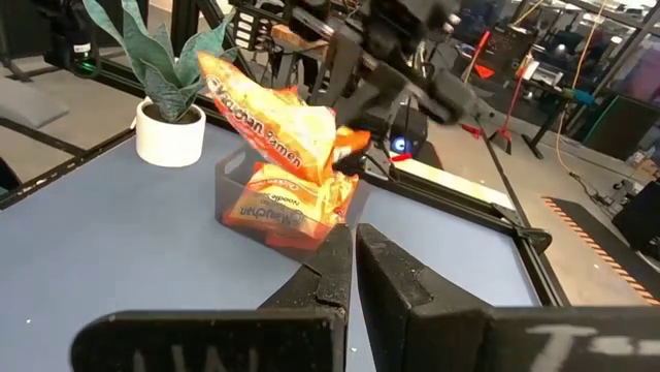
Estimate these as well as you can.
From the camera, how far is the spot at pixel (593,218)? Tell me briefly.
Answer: The spot at pixel (593,218) lies at roughly 311.0 cm from the camera.
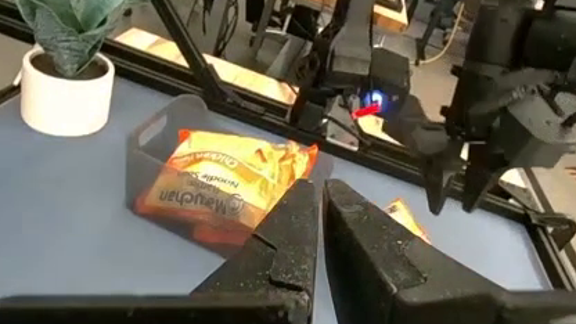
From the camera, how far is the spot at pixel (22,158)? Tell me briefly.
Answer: The spot at pixel (22,158) lies at roughly 46.7 cm from the camera.
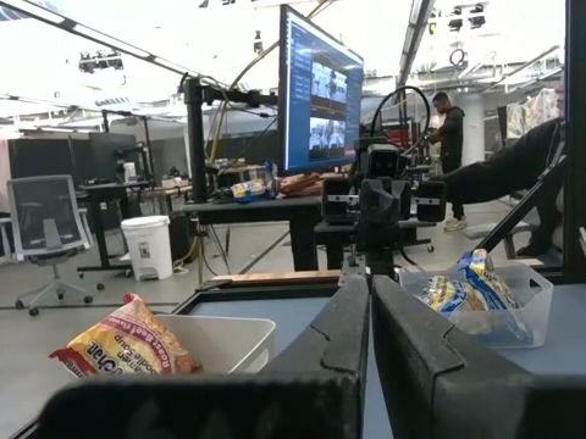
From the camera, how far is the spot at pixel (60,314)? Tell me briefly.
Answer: The spot at pixel (60,314) lies at roughly 333.1 cm from the camera.
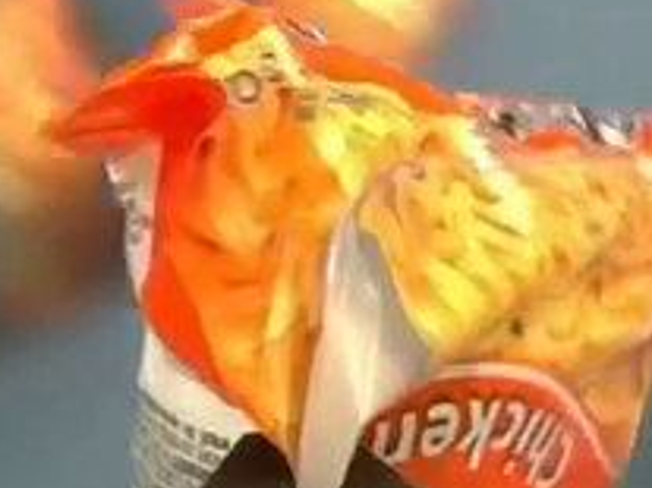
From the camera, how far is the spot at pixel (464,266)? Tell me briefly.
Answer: The spot at pixel (464,266) lies at roughly 11.2 cm from the camera.
